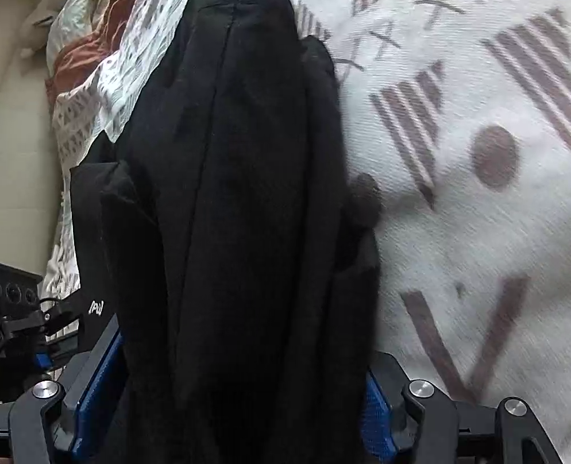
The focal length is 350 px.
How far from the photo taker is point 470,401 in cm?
8.3

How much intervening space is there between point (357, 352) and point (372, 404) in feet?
0.054

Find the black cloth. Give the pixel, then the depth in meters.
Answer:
(238,242), 0.096 meters

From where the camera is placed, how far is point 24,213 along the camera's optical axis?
94.0cm

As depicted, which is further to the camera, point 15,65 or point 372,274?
point 15,65

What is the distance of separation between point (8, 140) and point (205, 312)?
1278 mm

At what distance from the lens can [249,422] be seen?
0.099m

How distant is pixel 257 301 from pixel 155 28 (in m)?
0.471

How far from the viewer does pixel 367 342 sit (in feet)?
0.333

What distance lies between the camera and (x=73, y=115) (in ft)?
2.383

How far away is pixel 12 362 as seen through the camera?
0.684ft

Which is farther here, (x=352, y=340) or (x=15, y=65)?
(x=15, y=65)

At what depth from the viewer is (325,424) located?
101 millimetres

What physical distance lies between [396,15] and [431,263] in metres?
0.093

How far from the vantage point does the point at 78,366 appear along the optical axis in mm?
84

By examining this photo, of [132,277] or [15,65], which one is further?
[15,65]

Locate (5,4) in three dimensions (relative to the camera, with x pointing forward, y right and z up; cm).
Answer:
(101.8, -119.3, 102.9)

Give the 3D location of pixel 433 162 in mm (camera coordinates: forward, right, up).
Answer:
(102, 45, 20)
